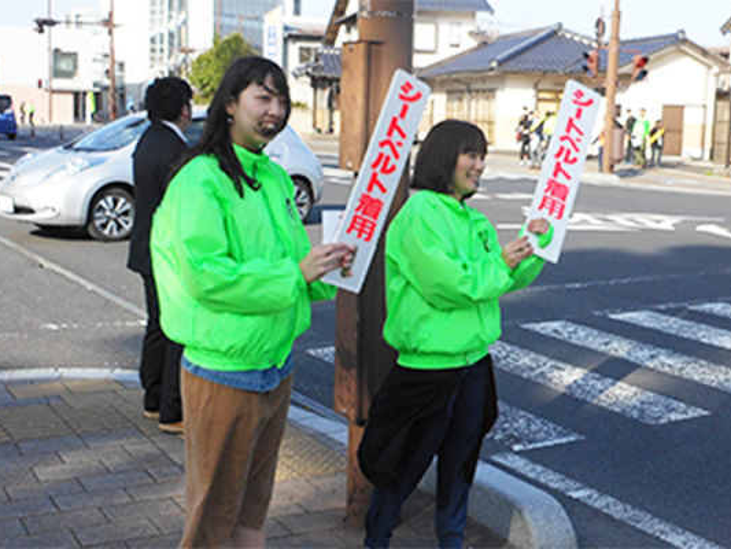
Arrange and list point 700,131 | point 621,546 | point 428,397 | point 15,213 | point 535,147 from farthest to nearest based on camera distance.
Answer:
point 700,131 → point 535,147 → point 15,213 → point 621,546 → point 428,397

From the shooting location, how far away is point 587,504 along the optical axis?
15.3 feet

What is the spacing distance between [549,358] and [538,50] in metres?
39.7

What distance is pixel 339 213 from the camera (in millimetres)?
3106

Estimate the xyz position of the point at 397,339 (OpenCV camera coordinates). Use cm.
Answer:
(11, 23, 353)

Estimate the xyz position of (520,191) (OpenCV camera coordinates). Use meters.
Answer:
(3.35, -1.79, 21.98)

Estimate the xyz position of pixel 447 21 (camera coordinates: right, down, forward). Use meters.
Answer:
(4.63, -14.24, 57.34)

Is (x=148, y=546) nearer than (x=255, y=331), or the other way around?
(x=255, y=331)

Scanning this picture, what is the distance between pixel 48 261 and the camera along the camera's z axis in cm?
1084

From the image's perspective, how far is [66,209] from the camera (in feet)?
39.5

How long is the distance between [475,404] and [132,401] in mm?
2578

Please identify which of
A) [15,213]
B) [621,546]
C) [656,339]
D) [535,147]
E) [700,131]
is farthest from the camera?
[700,131]

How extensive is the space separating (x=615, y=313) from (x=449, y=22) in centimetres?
5077

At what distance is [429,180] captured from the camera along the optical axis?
3.47 metres

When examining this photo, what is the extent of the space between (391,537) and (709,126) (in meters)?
39.1

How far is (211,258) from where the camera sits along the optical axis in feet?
8.60

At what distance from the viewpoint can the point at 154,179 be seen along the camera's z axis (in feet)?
17.1

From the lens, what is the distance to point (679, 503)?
468 cm

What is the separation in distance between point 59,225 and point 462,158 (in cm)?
989

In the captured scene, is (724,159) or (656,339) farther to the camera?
(724,159)

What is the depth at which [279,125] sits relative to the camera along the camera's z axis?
2859 mm

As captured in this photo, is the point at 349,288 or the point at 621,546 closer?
the point at 349,288

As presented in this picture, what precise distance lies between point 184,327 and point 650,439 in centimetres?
355
